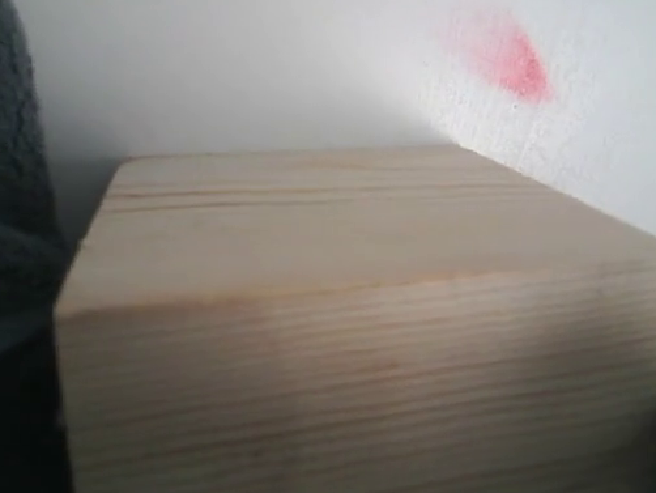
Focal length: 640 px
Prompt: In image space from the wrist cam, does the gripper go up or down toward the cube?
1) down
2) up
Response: 2

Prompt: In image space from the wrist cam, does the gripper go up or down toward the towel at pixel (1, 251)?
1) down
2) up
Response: 2

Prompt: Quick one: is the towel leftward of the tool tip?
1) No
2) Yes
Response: 2

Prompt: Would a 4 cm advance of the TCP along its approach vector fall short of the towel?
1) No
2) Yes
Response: 1

